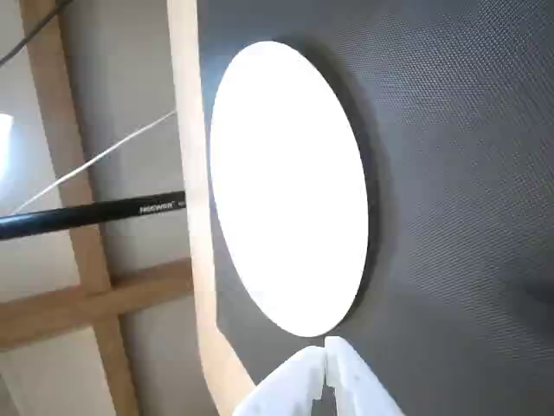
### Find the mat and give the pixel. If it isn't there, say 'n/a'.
(459,217)

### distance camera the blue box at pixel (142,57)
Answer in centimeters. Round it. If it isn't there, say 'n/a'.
n/a

